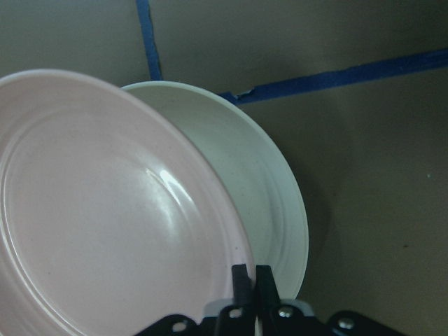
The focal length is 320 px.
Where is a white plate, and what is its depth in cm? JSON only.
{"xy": [254, 171], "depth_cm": 21.6}
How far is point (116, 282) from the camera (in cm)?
19.3
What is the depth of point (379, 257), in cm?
21.0
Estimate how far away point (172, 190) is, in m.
0.167
